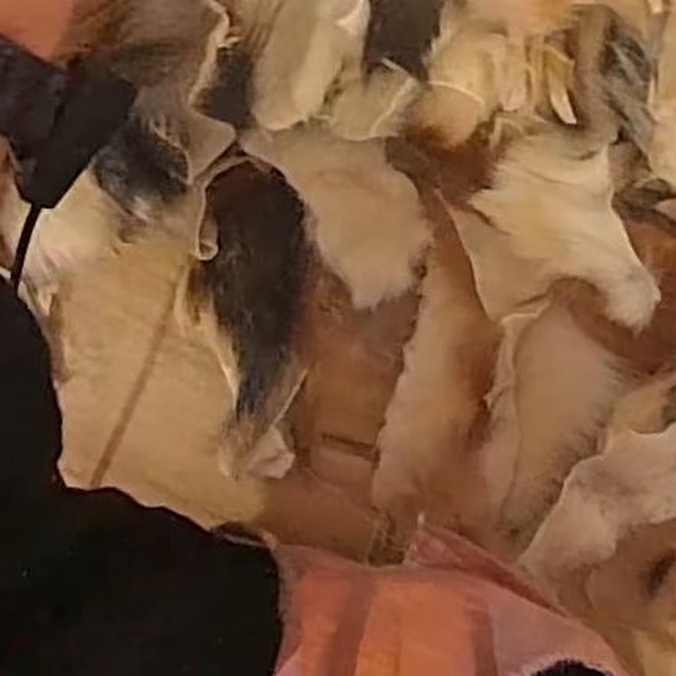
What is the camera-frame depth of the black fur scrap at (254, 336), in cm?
49.0
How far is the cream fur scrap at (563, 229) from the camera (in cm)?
46.0
